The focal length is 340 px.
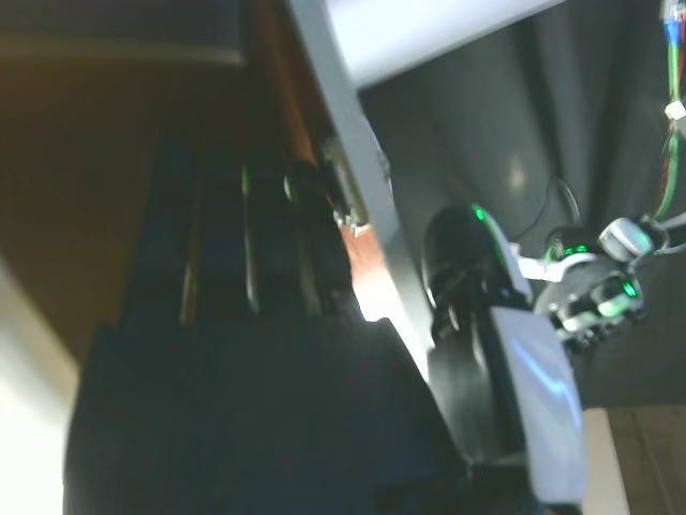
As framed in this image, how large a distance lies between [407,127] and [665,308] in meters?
0.76

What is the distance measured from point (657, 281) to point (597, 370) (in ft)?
0.94

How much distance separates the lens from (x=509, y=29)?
64.0 centimetres

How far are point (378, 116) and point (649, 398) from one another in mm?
1050

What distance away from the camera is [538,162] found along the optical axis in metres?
0.74

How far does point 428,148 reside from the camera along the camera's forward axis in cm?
80.5

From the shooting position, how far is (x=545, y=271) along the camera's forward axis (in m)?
0.39

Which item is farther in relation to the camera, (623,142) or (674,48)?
(623,142)

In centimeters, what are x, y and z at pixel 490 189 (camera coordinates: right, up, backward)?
(34.1, 20.6, -79.9)

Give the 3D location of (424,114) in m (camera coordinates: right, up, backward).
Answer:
(0.181, 0.370, -0.771)

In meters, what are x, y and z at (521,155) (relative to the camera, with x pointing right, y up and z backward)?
(0.390, 0.270, -0.746)

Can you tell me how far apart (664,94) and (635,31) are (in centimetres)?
13.5

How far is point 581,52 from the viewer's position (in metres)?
0.63

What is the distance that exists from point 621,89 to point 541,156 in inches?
7.18

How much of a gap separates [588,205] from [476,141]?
0.958 ft

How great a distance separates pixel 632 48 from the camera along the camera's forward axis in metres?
0.61

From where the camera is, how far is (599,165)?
71.1cm

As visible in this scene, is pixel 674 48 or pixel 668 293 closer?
pixel 674 48

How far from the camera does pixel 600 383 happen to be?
921 millimetres

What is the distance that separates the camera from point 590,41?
0.62m
